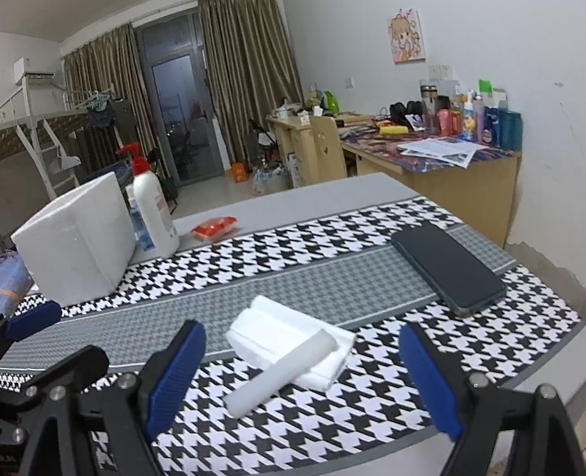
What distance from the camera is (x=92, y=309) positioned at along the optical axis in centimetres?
33.9

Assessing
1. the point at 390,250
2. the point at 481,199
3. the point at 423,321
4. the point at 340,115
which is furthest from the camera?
the point at 340,115

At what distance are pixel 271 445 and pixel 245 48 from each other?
4019mm

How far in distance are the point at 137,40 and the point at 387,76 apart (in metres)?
3.54

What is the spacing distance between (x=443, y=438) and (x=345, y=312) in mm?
157

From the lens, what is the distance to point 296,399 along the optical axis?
0.19m

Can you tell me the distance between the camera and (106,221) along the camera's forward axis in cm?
38.7

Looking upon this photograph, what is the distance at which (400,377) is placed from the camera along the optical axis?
7.44 inches

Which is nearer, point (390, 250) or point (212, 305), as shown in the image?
point (212, 305)

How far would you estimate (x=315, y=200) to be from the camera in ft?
1.73

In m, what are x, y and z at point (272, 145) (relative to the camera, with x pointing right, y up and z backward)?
(-0.243, 1.061, -3.037)

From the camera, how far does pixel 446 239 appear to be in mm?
319

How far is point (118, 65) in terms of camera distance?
2683mm

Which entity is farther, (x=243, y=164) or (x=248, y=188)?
(x=243, y=164)

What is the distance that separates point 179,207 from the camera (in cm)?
306.4

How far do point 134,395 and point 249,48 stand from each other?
13.168 feet

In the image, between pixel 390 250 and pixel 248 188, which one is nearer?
pixel 390 250

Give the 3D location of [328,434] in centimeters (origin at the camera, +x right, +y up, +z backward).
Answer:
(2.5, -14.0, -15.9)

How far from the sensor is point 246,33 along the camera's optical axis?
9.642 ft

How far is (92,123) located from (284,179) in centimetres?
221.9

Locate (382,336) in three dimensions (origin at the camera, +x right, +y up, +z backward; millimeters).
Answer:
(81, -89, -230)

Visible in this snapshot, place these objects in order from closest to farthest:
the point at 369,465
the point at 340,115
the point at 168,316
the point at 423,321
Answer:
the point at 369,465 < the point at 423,321 < the point at 168,316 < the point at 340,115

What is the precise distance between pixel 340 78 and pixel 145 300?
95.59 inches
